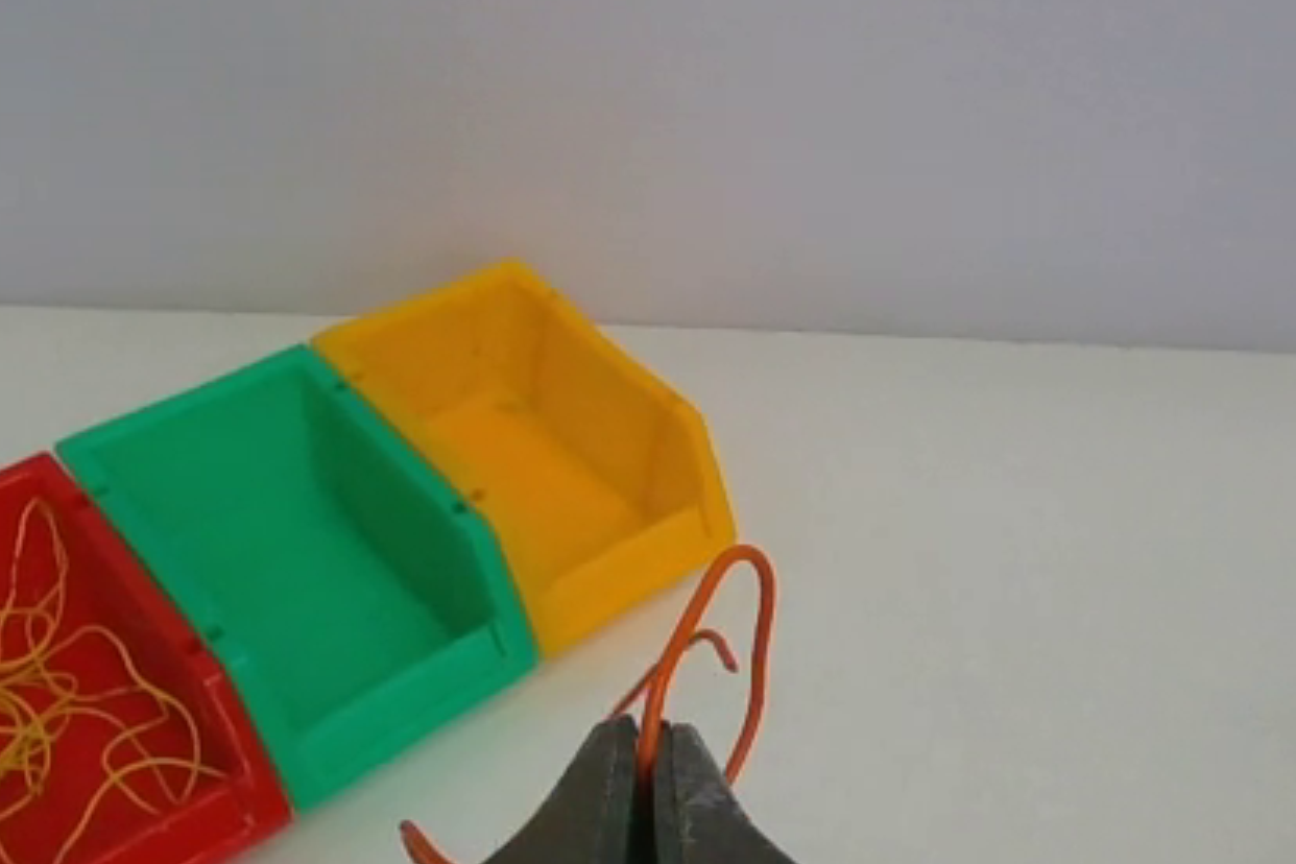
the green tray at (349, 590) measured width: 11.8 cm.
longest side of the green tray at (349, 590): 18.3 cm.
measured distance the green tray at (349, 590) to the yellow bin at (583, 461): 14.0 cm.
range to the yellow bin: 63.4 cm.
